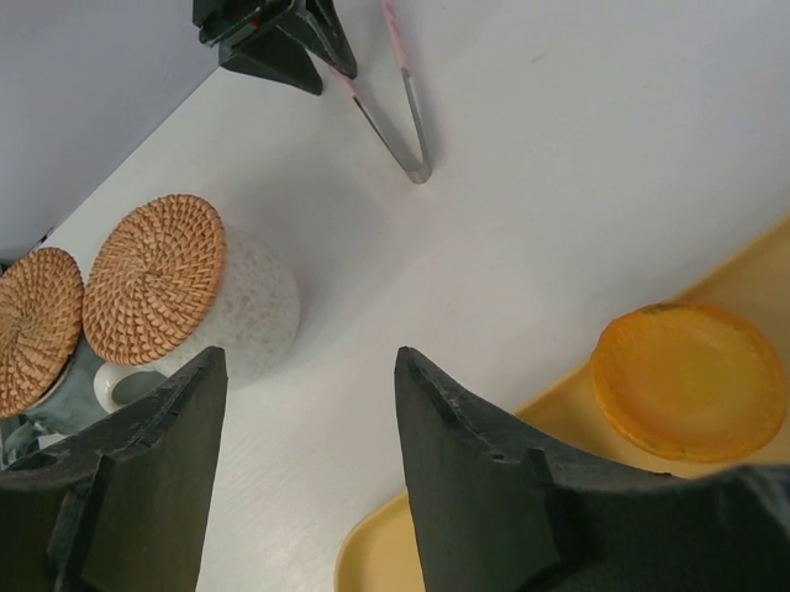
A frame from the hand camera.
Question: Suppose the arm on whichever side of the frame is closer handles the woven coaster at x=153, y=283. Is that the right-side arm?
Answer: No

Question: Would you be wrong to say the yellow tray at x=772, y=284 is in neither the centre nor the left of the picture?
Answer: No

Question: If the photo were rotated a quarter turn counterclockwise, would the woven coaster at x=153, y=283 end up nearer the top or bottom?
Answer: Bottom

